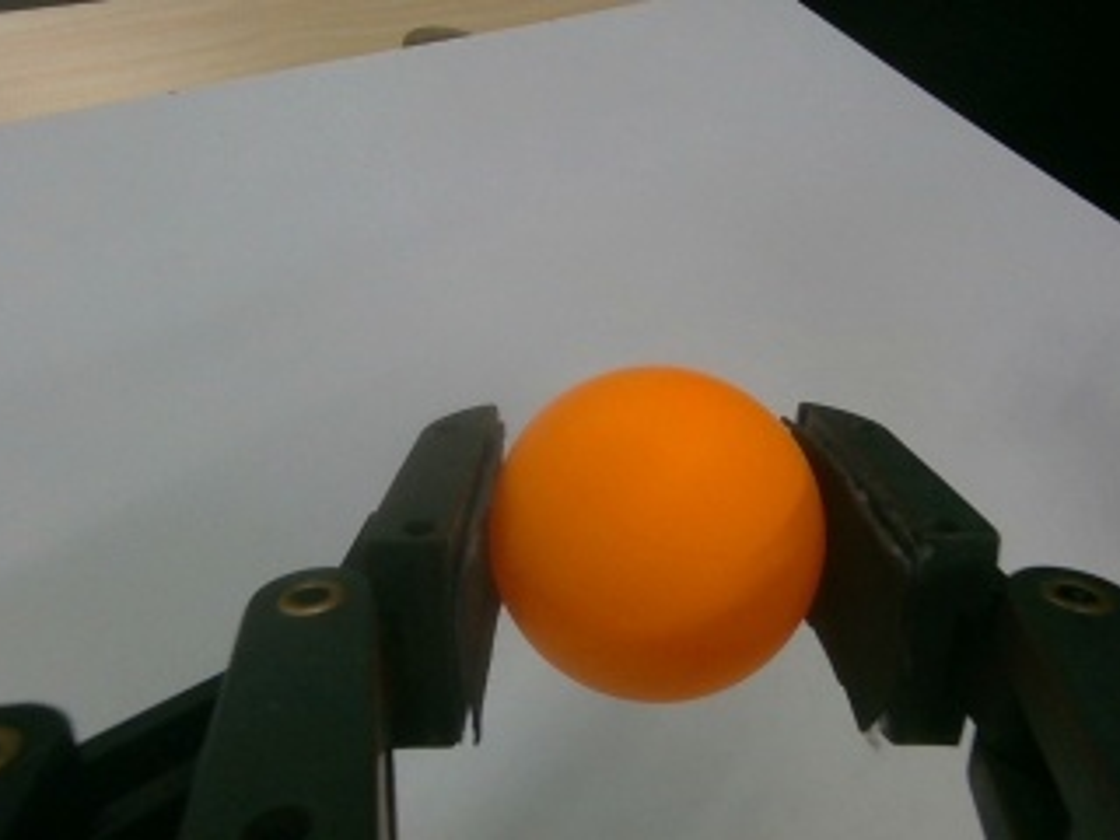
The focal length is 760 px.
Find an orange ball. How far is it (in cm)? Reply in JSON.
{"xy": [659, 523], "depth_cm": 6.7}
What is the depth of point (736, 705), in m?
0.203
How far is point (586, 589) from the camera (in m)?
0.071
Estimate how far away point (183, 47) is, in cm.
34.4
